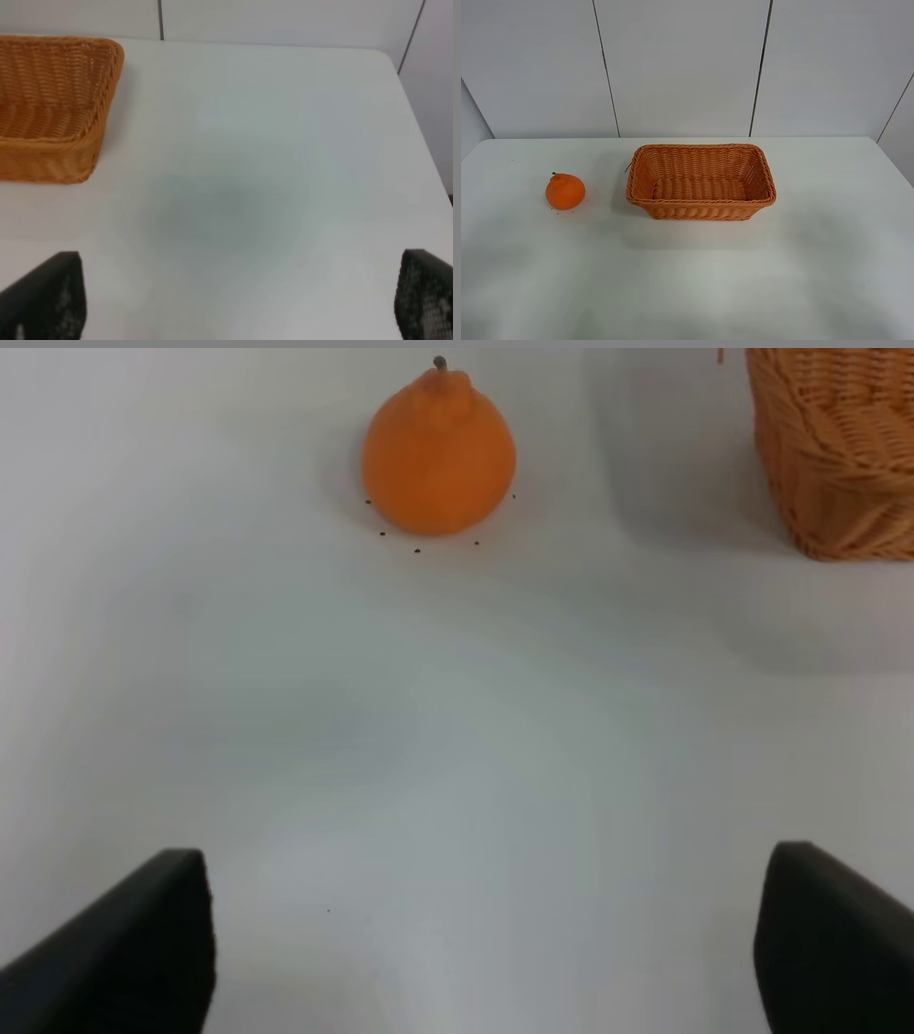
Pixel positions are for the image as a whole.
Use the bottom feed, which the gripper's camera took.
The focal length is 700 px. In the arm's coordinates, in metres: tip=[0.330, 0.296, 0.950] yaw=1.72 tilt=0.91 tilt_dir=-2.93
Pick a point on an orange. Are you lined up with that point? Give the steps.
Orange: at (439, 461)
Going straight down, the gripper lands at: (494, 1016)
Error right in the picture ~ -0.021 m
Error up in the picture ~ 0.253 m
Picture right, in the arm's axes = (cos(yaw), sin(yaw)) = (cos(1.72), sin(1.72)) = (-0.149, 0.989)
Picture up, in the arm's axes = (-sin(yaw), cos(yaw)) = (-0.989, -0.149)
Move = error right * picture right + error up * picture up = -0.021 * (-0.149, 0.989) + 0.253 * (-0.989, -0.149) = (-0.247, -0.058) m
Goal = tip + move = (0.330, 0.296) + (-0.247, -0.058) = (0.083, 0.238) m
Distance to move = sqrt((-0.247)**2 + (-0.058)**2) = 0.254 m
Lined up (within 0.02 m)? 0.254 >= 0.02, so no
